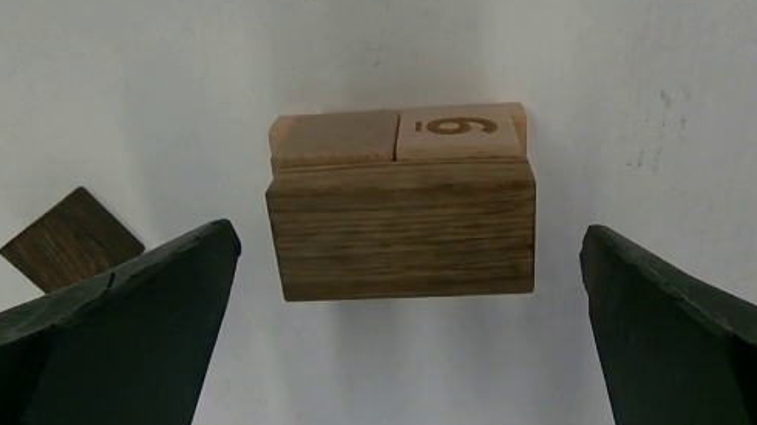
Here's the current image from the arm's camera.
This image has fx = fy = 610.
In the left-right direction, how far is the long brown wood block at (78,241) from the fingers?
(1) right 106 millimetres
(2) left 106 millimetres
(2)
Measured only along the gripper's pointing direction, how far away from the fingertips is the long brown wood block at (78,241)? Give it in mm.
20 millimetres
